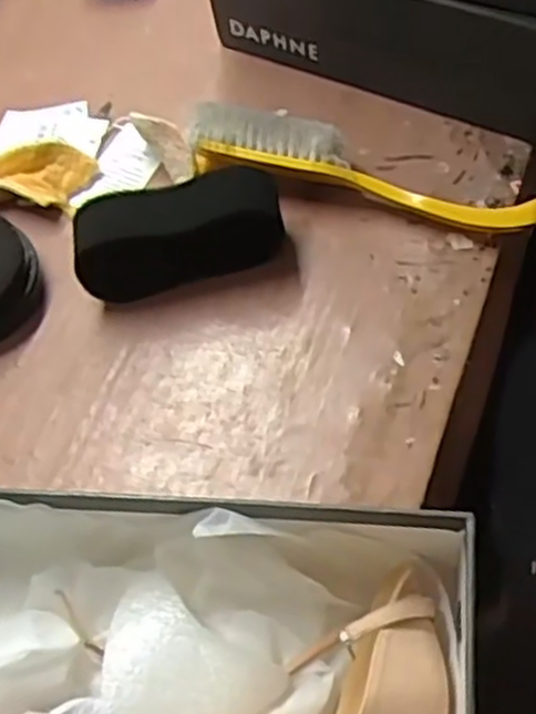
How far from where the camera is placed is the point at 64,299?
54.5 cm

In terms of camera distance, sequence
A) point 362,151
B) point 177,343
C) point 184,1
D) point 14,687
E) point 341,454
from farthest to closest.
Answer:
point 184,1 → point 362,151 → point 177,343 → point 341,454 → point 14,687

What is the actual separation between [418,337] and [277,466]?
115 millimetres

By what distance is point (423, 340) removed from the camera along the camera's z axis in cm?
50.0

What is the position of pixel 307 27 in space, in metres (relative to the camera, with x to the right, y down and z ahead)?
(0.027, -0.224, 0.574)

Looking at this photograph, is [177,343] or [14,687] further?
[177,343]

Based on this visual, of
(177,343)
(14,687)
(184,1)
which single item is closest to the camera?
(14,687)

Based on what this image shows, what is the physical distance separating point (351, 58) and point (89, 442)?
0.311m

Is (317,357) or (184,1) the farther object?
(184,1)

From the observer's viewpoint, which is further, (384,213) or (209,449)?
(384,213)

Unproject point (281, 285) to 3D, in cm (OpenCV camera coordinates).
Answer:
(0.9, -4.5, 53.4)

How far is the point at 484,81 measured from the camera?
1.749 ft

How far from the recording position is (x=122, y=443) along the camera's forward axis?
0.494 meters

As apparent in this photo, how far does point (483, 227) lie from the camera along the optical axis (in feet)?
1.714

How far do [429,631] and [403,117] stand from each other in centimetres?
35.5

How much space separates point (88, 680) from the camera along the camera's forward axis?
40.6 cm

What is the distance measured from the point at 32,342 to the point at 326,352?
18.3 centimetres

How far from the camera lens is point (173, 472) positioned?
0.482 meters

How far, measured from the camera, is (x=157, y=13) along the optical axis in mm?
667

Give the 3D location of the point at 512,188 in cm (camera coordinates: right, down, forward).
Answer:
(16.0, -11.0, 54.7)

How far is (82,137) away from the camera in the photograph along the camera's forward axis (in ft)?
1.981

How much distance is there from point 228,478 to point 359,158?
0.240 metres

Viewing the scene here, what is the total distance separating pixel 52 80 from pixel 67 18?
2.45 inches
